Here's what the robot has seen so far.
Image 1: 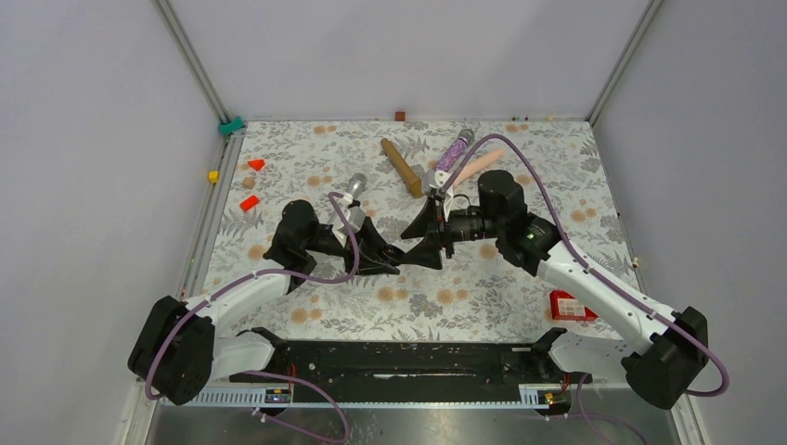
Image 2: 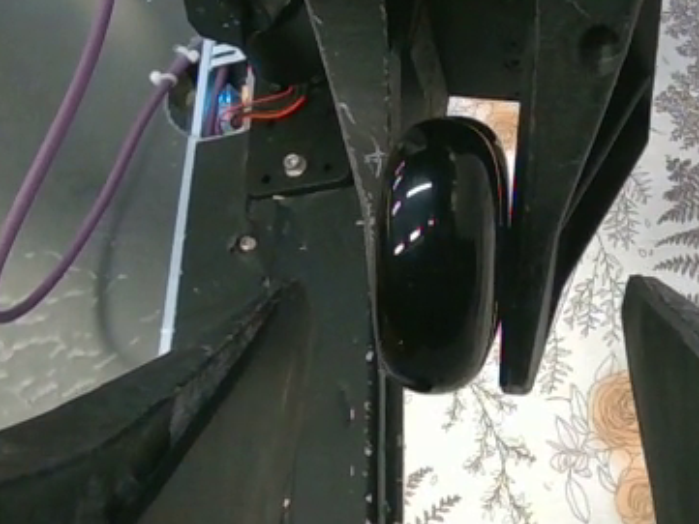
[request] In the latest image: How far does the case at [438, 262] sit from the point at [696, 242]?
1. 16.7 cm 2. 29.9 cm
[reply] 2.
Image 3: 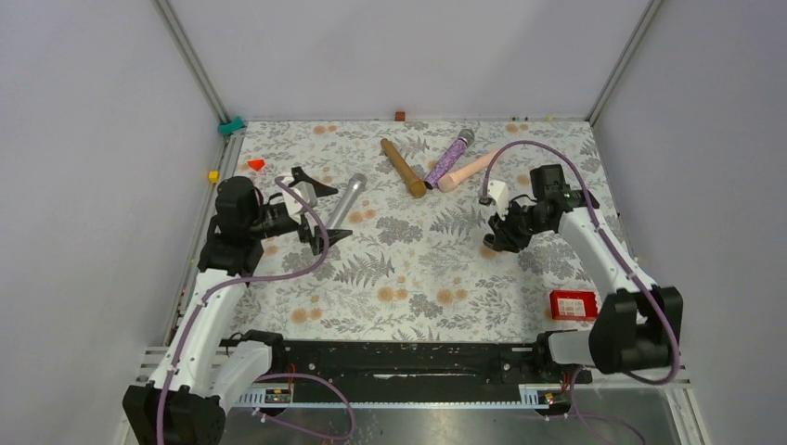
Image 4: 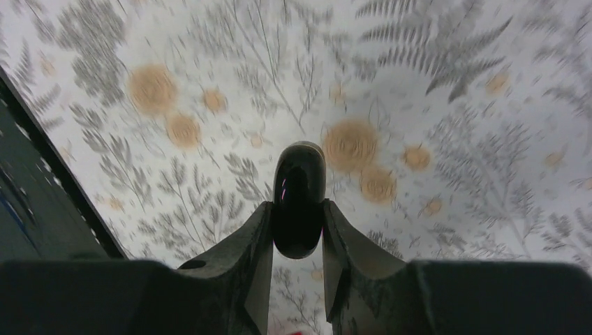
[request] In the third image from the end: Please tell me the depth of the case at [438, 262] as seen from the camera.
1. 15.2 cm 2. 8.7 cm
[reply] 1.
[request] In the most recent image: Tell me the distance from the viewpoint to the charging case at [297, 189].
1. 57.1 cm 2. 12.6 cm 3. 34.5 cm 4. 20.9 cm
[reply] 2.
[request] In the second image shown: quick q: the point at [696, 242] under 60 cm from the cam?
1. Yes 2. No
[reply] 1.
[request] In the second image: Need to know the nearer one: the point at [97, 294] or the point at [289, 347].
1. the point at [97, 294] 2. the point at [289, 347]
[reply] 2.
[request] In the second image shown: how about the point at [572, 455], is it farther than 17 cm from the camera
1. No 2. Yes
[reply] 2.
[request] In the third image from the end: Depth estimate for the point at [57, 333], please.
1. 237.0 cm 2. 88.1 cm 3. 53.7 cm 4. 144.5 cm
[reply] 3.
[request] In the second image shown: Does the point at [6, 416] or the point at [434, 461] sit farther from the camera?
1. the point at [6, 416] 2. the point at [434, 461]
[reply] 1.
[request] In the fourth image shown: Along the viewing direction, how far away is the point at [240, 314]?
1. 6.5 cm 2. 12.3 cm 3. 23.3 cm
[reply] 1.
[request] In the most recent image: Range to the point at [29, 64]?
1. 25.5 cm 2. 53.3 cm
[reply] 1.
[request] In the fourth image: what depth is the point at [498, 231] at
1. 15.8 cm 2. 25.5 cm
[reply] 2.
